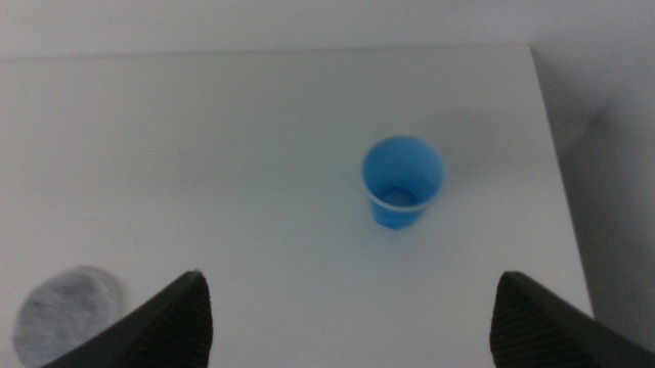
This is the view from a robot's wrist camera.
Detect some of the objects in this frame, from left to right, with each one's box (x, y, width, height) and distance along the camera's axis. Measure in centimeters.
1. gray round object: [13, 271, 105, 97]; 41.3 cm
2. blue plastic cup: [362, 136, 84, 94]; 43.6 cm

